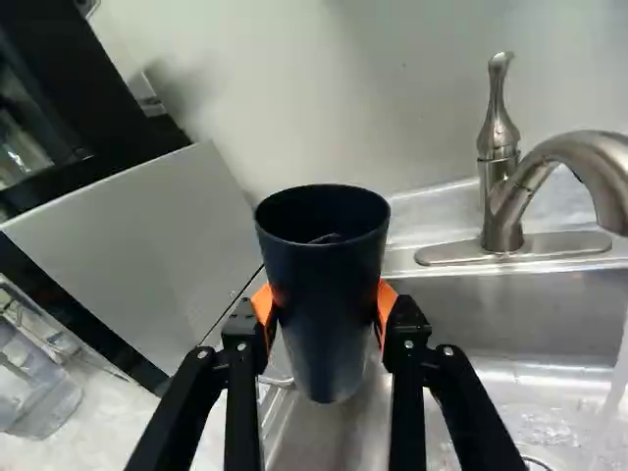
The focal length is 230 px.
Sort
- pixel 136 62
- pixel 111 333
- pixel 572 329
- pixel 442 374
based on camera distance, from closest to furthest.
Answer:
pixel 442 374 → pixel 111 333 → pixel 572 329 → pixel 136 62

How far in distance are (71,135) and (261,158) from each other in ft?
1.04

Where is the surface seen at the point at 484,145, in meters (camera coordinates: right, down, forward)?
(0.207, -0.128, 0.299)

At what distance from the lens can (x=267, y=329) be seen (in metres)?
0.14

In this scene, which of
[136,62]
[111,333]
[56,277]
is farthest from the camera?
[136,62]

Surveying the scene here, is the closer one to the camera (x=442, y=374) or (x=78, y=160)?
(x=442, y=374)

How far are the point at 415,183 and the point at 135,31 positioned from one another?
0.67m

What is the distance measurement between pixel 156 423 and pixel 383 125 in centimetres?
47.6

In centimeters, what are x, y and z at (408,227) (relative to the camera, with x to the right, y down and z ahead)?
(18.0, -3.7, 49.5)

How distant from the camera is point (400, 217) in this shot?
49.1 cm

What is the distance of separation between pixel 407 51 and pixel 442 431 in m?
0.61

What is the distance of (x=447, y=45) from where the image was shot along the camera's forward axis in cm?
33.7

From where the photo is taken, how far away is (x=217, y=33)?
428mm

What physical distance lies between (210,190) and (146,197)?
0.393ft

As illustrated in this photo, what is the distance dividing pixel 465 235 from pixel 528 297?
0.463 feet

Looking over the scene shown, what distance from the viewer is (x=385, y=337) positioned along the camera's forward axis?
13.3 cm

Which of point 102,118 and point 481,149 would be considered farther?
point 102,118

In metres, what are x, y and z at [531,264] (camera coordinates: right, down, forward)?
(0.302, 0.029, 0.336)

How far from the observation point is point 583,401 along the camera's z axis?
1.107 ft

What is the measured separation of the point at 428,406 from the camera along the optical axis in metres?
0.41

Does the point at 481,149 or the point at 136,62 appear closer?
the point at 481,149

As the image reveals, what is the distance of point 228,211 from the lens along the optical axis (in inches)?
19.81

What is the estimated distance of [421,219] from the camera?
18.78 inches
